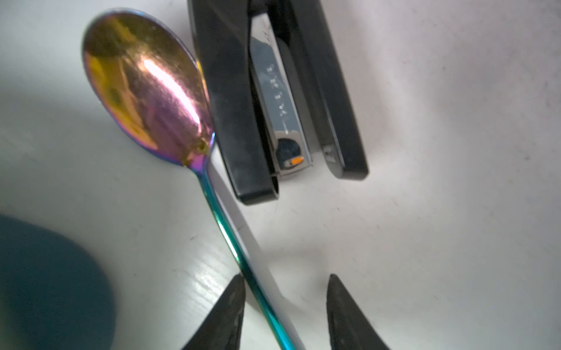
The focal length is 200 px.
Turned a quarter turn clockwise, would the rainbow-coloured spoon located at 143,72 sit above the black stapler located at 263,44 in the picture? yes
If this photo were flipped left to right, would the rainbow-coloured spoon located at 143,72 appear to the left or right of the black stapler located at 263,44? right
